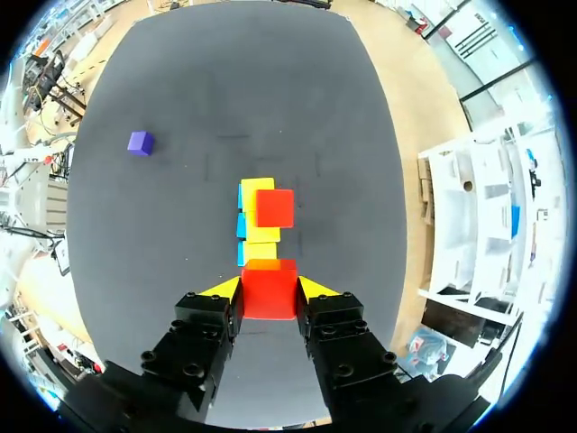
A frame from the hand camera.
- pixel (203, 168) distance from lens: 25.4 cm
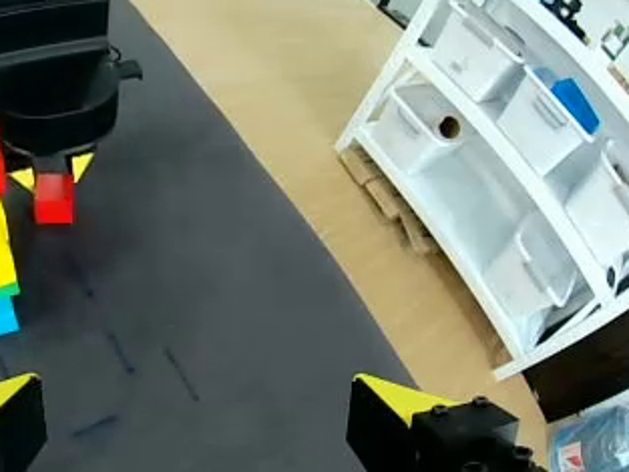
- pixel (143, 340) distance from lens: 28.5 cm
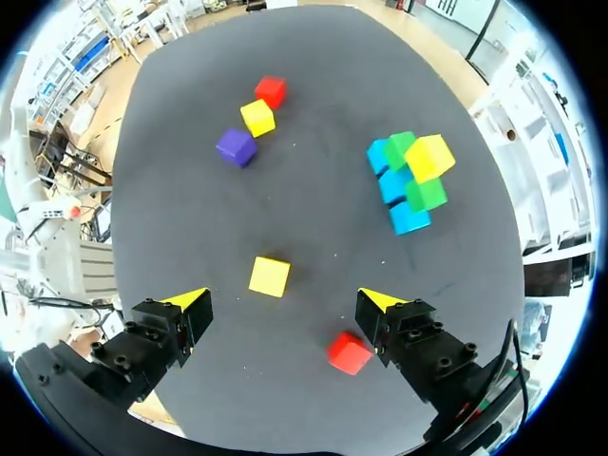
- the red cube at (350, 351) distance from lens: 14.8 cm
